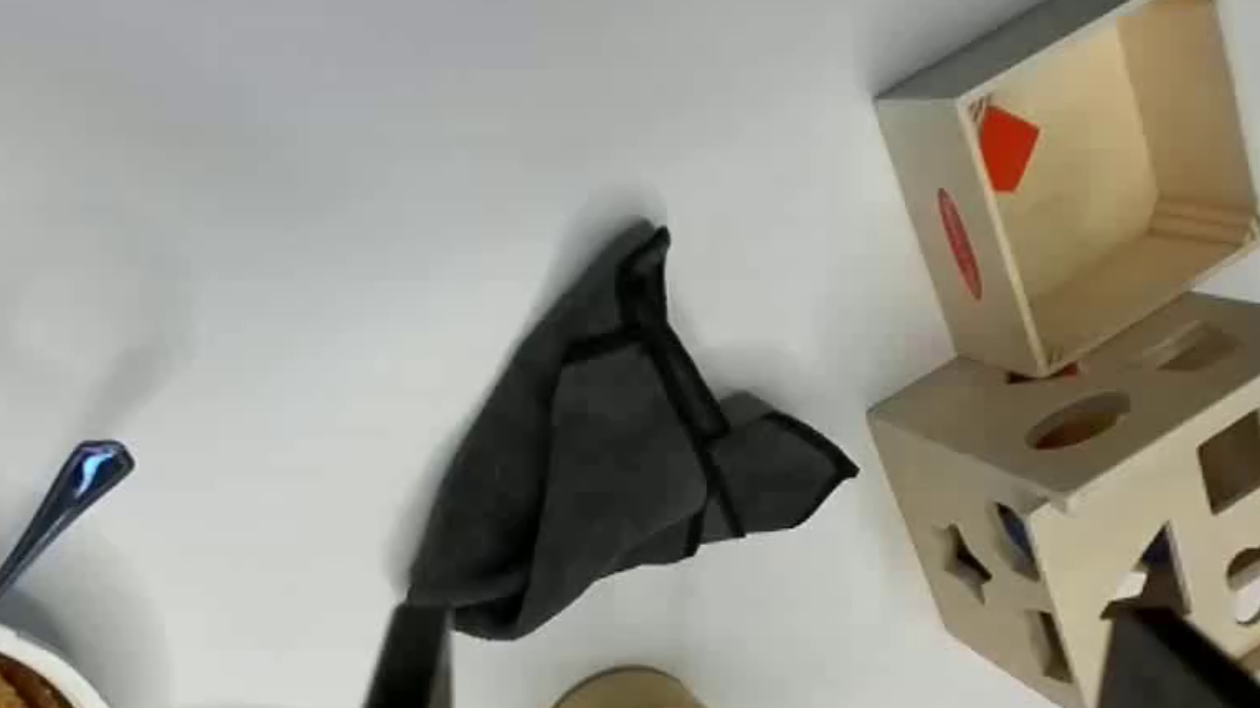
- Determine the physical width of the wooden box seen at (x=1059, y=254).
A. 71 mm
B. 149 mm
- B.
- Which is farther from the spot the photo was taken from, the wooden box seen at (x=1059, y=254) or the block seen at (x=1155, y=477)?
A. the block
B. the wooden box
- B.
